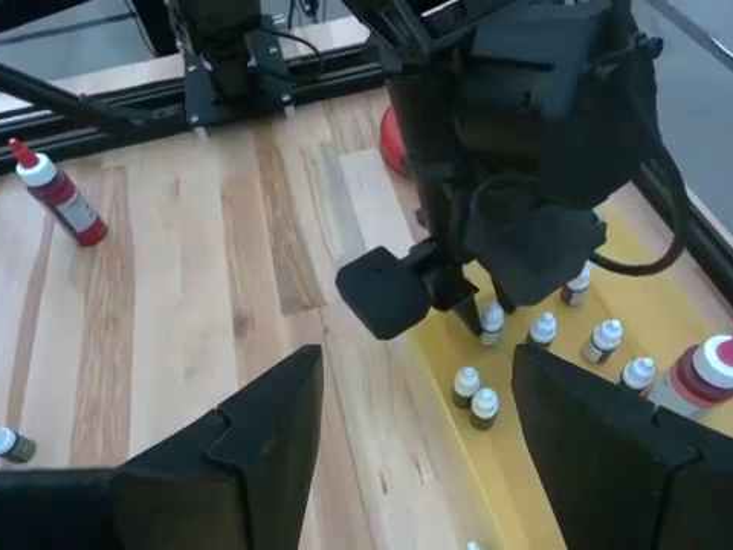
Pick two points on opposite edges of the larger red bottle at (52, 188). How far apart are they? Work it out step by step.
Real size ≈ 11.7 cm
Endpoints: (8, 142), (102, 239)
Size in the image = √((102 - 8)² + (239 - 142)²) = 135 px
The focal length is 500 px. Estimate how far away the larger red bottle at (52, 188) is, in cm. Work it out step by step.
Depth = focal length × real size / size in the image = 500 × 11.7 / 135 = 43.3 cm
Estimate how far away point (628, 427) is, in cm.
6.8
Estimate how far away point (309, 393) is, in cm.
9.0
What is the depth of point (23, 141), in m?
0.591
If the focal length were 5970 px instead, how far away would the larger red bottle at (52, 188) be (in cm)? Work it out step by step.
Depth = focal length × real size / size in the image = 5970 × 11.7 / 135 = 517.4 cm
